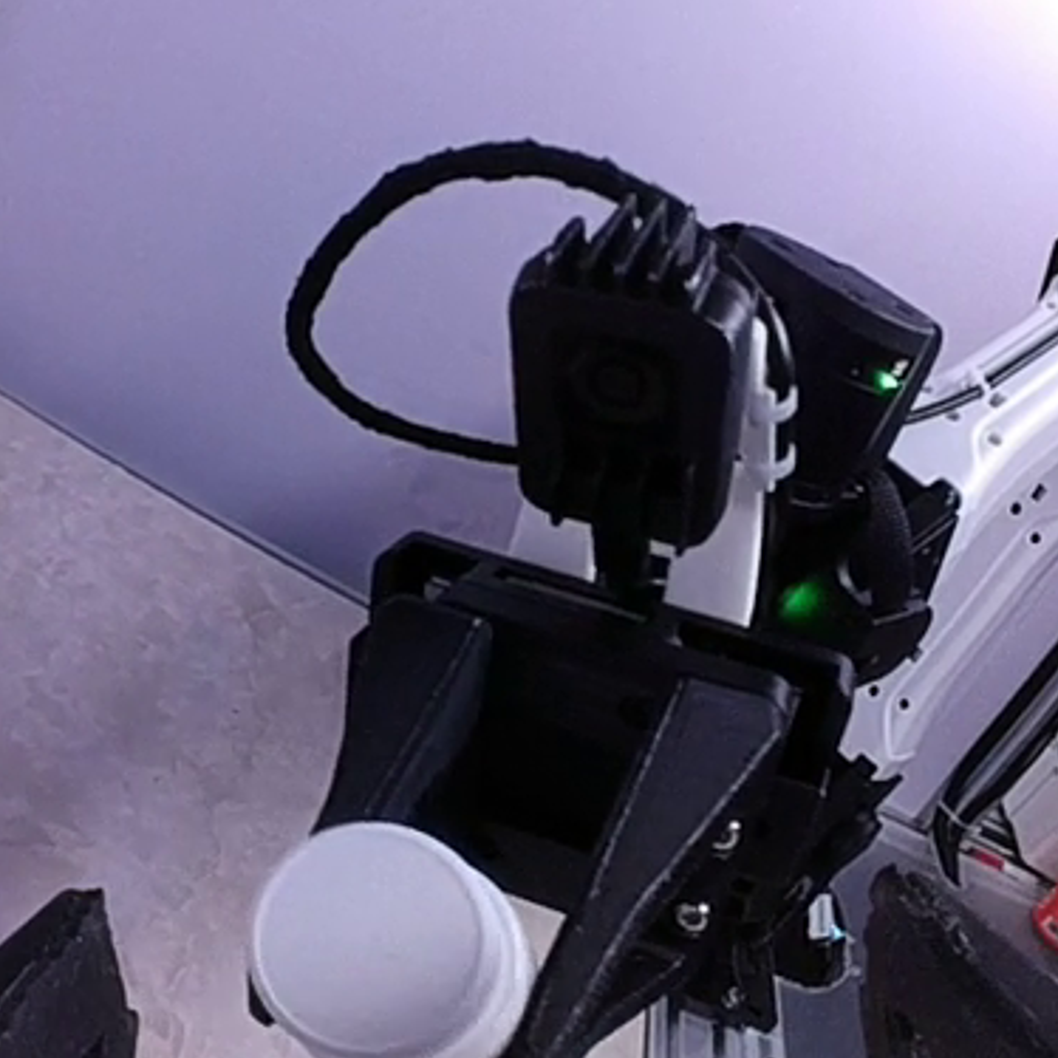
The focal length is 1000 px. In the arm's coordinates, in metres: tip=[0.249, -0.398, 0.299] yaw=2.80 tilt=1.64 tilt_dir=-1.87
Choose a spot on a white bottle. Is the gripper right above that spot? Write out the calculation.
White bottle: pixel (394, 963)
Where the gripper would land: (447, 999)
Offset right in the picture ~ -0.007 m
Offset up in the picture ~ 0.004 m
Picture right, in the arm's axes = (cos(yaw), sin(yaw)) = (cos(2.80), sin(2.80)) = (-0.942, 0.335)
Picture up, in the arm's axes = (-sin(yaw), cos(yaw)) = (-0.335, -0.942)
Move = offset right * picture right + offset up * picture up = -0.007 * (-0.942, 0.335) + 0.004 * (-0.335, -0.942) = (0.005, -0.006) m
New position = tip + move = (0.249, -0.398) + (0.005, -0.006) = (0.254, -0.404) m
Length of the move = sqrt(0.005**2 + (-0.006)**2) = 0.008 m
Lined up (within 0.02 m)? 0.008 < 0.02, so yes
